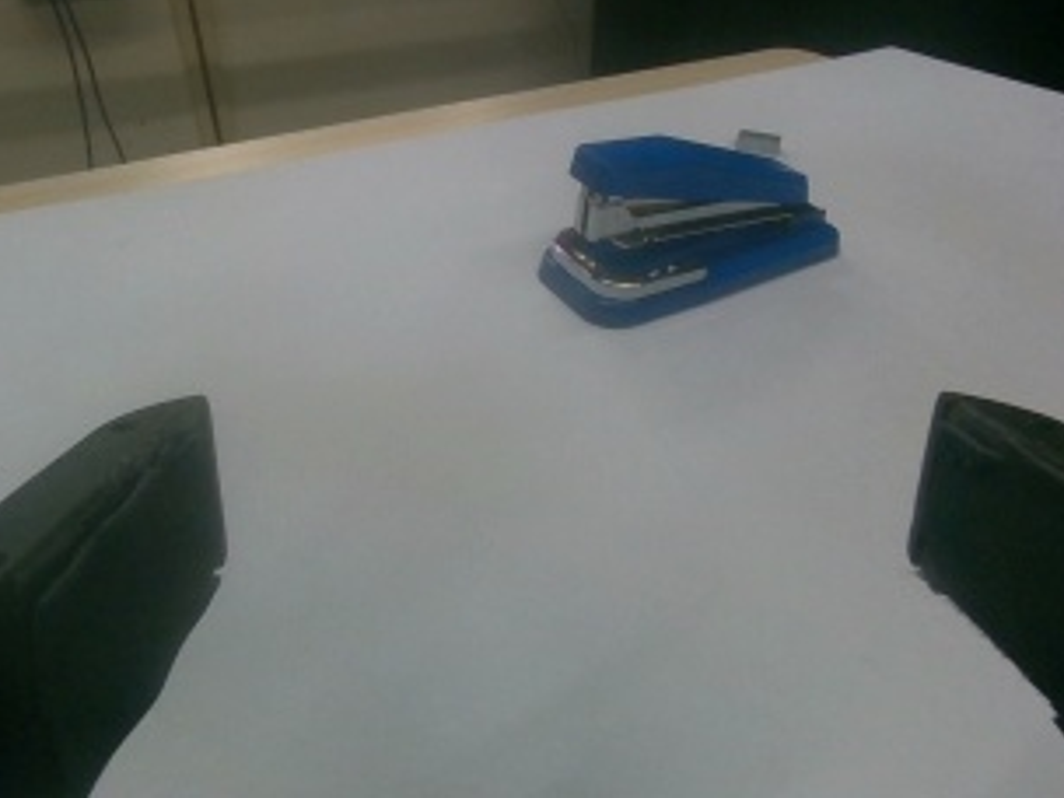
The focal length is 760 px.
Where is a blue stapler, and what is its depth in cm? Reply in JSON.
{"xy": [701, 222], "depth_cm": 31.2}
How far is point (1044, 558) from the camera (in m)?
0.072
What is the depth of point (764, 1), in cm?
109.3
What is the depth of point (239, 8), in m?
1.383
